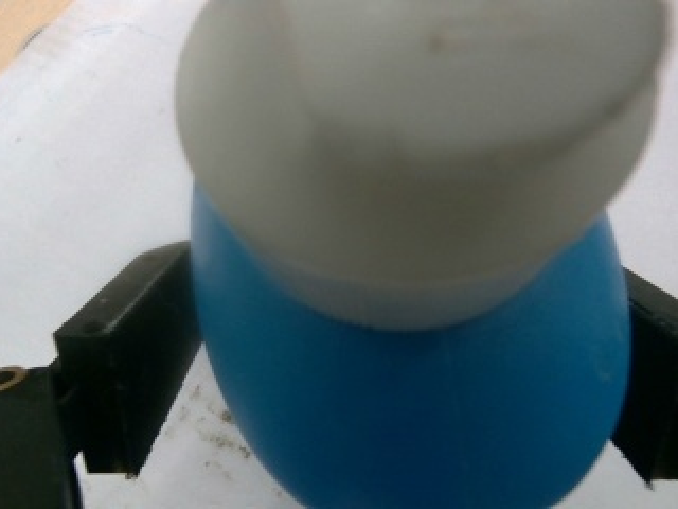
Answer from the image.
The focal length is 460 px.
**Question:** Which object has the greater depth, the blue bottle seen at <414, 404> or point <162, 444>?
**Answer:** That would be point <162, 444>.

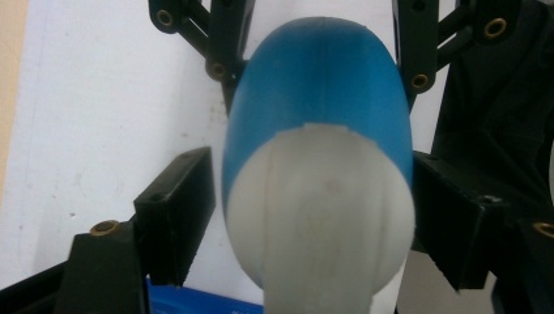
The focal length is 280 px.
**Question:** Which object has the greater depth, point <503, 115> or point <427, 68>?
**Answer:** That would be point <503, 115>.

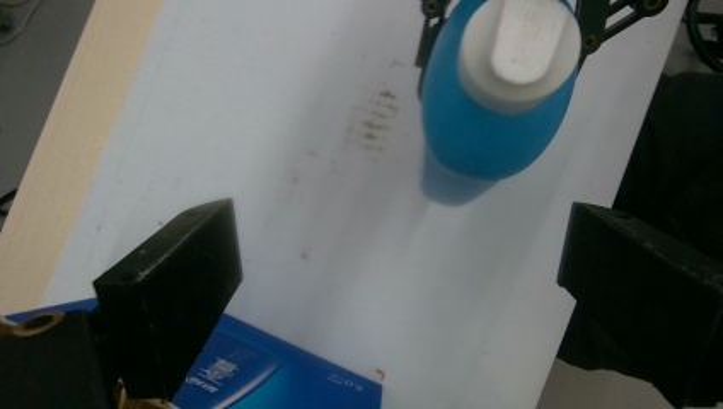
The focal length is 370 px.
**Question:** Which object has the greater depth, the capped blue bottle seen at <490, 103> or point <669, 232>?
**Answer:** That would be point <669, 232>.

